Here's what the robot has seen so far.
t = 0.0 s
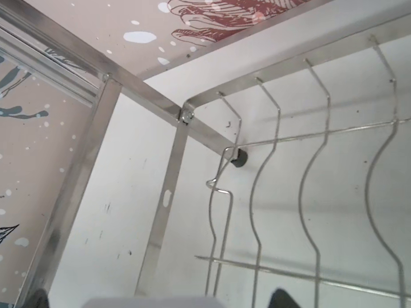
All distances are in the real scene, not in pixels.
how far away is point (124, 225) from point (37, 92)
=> 43 centimeters
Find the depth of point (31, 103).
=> 62 centimeters
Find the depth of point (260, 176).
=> 27 centimeters
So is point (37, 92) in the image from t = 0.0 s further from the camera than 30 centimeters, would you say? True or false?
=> True
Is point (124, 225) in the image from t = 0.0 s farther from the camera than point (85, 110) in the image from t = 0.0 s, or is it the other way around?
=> Point (85, 110) in the image from t = 0.0 s
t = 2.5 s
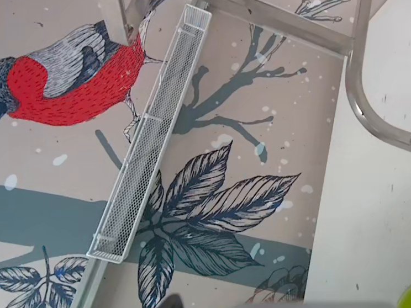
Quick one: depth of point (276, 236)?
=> 79 centimeters
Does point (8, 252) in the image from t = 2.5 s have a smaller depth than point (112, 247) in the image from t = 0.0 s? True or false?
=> False
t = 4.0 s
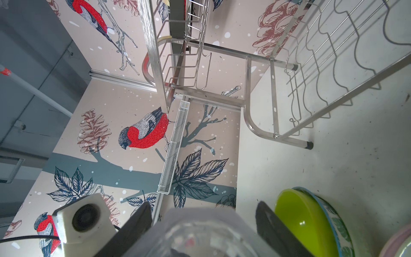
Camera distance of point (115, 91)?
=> 88 centimeters
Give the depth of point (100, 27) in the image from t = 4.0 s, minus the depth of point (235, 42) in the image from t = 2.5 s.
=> -23 centimeters
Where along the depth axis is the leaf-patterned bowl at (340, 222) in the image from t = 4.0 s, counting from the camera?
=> 17 centimeters
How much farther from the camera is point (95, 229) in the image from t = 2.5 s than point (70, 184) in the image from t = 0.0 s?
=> 61 centimeters
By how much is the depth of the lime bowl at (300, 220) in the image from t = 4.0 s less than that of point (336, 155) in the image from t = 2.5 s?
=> 47 centimeters
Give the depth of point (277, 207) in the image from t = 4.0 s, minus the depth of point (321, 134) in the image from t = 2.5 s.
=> -58 centimeters
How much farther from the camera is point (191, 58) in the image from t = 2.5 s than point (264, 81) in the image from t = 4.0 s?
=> 15 centimeters
